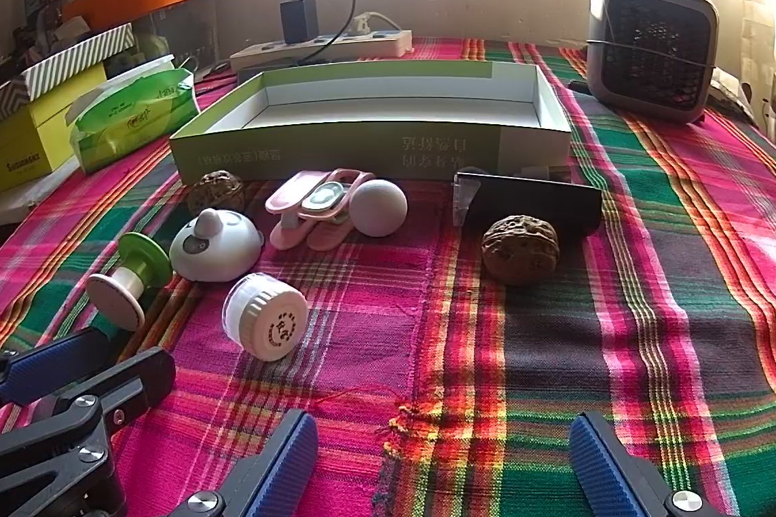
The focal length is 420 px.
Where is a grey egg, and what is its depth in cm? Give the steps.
Location: (379, 207)
Edge pixels: (364, 235), (390, 182)
Size in the image = sqrt((390 - 364)^2 + (235 - 182)^2) = 59 px
Real size: about 2.6 cm
Depth = focal length * real size / size in the image = 420 * 2.6 / 59 = 18.5 cm
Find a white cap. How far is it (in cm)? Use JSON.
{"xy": [265, 317], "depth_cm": 12.6}
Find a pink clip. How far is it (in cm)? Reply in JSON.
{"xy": [315, 207], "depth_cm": 16.9}
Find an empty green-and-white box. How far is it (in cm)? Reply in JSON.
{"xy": [369, 150], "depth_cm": 21.1}
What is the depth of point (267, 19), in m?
0.540
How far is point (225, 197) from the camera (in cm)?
18.6
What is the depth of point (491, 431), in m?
0.123
